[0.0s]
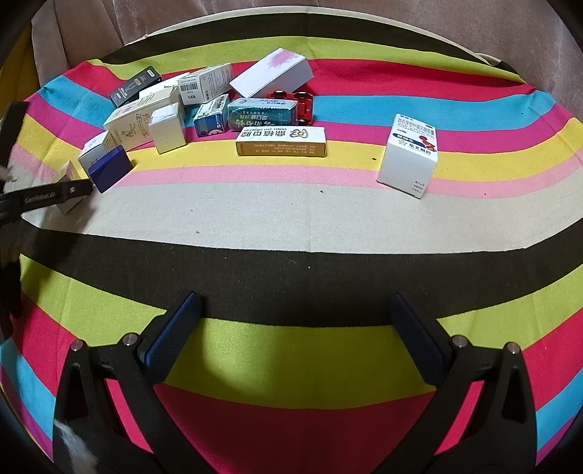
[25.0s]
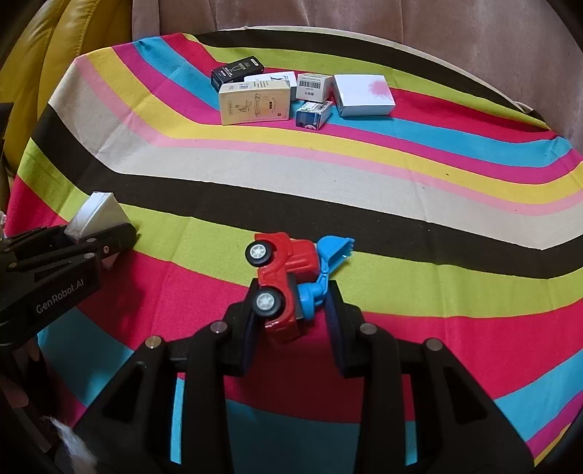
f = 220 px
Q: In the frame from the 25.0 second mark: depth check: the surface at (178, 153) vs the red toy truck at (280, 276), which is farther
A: The surface at (178, 153)
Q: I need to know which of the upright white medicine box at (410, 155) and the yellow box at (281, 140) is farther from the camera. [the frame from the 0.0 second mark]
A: The yellow box
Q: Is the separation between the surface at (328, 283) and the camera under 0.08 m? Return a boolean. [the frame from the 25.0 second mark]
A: False
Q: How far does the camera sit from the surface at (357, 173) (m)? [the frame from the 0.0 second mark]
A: 0.177 m
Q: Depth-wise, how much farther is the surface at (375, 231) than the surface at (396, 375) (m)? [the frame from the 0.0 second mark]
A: 0.052 m
